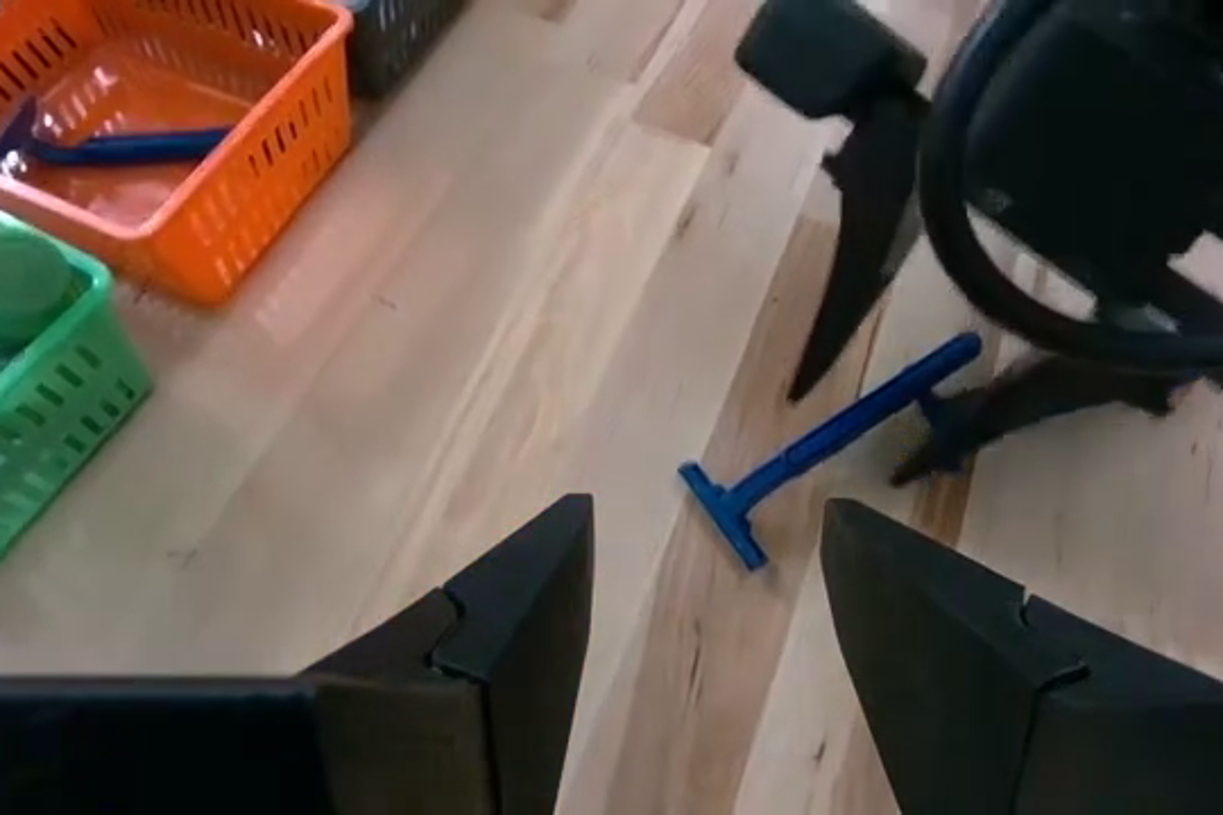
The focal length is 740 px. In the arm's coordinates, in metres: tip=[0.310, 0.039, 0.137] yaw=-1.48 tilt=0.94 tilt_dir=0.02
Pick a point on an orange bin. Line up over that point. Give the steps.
Orange bin: pixel (134, 66)
Spot straight below the gripper: (642, 714)
Gap right in the picture ≈ -0.217 m
Gap up in the picture ≈ 0.249 m
Picture right, in the arm's axes = (cos(yaw), sin(yaw)) = (cos(-1.48), sin(-1.48)) = (0.091, -0.996)
Picture up, in the arm's axes = (-sin(yaw), cos(yaw)) = (0.996, 0.091)
Move = gap right * picture right + gap up * picture up = -0.217 * (0.091, -0.996) + 0.249 * (0.996, 0.091) = (0.228, 0.239) m
Goal = tip + move = (0.310, 0.039) + (0.228, 0.239) = (0.538, 0.278) m
Distance to move = sqrt(0.228^2 + 0.239^2) = 0.330 m
Lined up before moving (within 0.02 m)? 0.330 >= 0.02, so no
